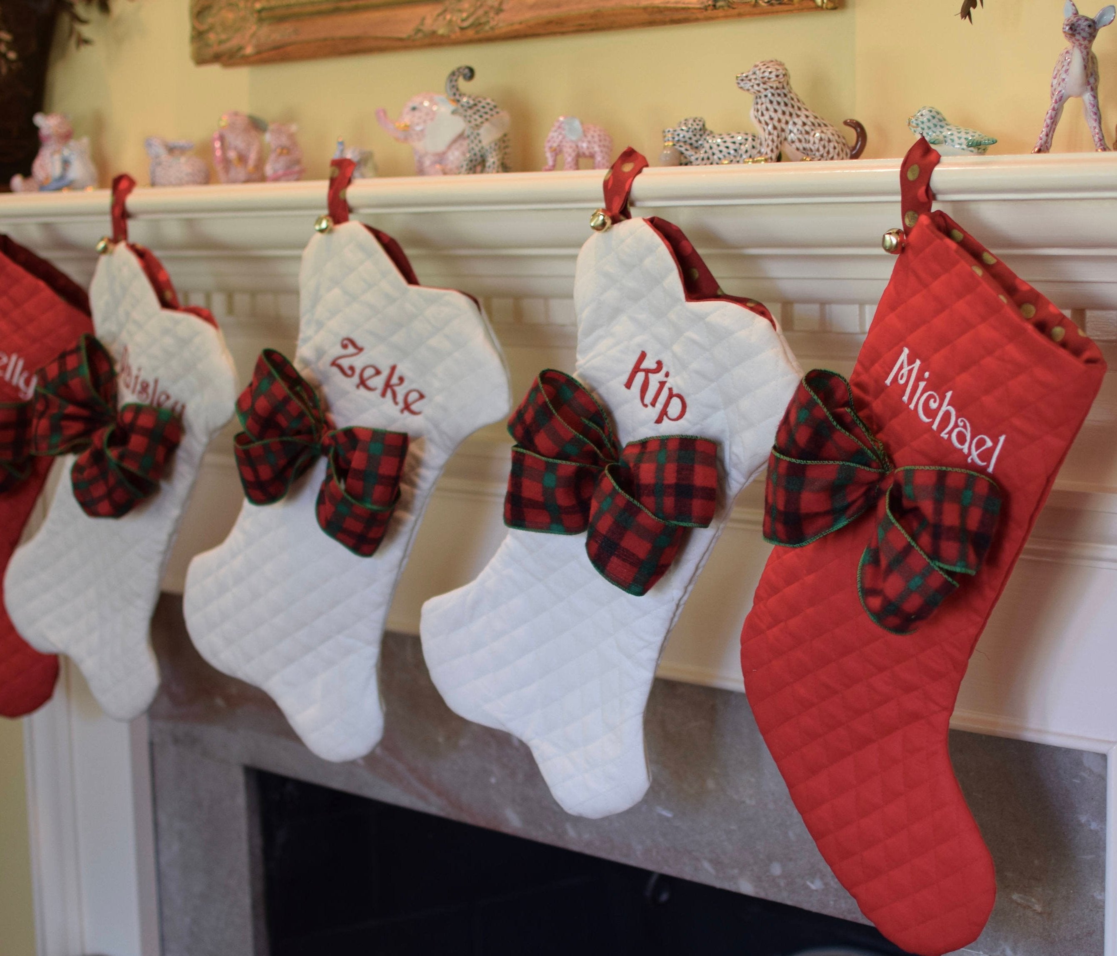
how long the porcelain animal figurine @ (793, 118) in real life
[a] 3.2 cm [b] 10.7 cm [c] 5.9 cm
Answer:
b
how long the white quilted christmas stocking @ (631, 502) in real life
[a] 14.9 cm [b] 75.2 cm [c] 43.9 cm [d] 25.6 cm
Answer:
c
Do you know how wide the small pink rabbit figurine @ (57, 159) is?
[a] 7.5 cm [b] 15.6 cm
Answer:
a
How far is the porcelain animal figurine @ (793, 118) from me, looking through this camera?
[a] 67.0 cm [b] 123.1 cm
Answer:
b
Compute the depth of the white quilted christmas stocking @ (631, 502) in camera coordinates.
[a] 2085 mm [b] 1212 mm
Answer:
b
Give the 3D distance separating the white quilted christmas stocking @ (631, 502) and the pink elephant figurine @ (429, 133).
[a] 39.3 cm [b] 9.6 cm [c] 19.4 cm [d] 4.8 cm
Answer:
a
